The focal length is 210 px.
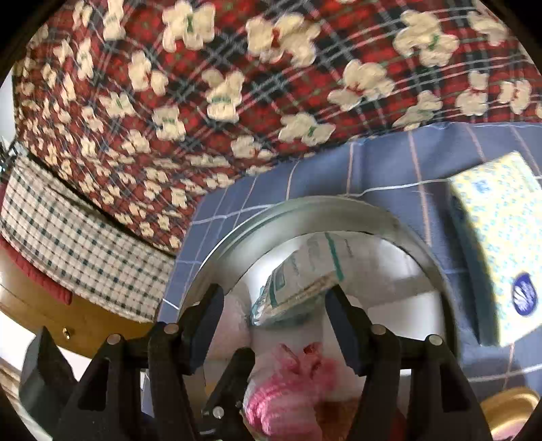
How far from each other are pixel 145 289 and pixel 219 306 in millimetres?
918

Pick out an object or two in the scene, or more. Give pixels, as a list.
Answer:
- green-and-white checked fabric (78, 244)
- yellow tissue pack (498, 244)

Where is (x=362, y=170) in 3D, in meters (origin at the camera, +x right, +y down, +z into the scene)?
(0.109, -0.077, 0.230)

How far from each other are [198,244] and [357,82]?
0.374m

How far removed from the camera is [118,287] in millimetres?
707

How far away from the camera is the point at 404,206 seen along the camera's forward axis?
0.581 feet

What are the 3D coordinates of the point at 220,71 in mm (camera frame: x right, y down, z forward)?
(-60, -181, 174)

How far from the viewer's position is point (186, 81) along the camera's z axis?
186mm

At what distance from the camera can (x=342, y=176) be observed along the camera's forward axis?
0.805 ft

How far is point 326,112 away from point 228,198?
25.2 centimetres

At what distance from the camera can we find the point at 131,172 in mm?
460

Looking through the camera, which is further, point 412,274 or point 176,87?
point 176,87

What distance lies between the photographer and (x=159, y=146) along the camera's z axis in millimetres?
304

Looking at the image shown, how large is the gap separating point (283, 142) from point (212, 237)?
0.669 ft

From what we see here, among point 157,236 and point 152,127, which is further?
point 157,236

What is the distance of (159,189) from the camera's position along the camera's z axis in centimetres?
51.9

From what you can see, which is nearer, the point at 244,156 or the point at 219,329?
the point at 219,329

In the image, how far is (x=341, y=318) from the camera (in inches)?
3.39
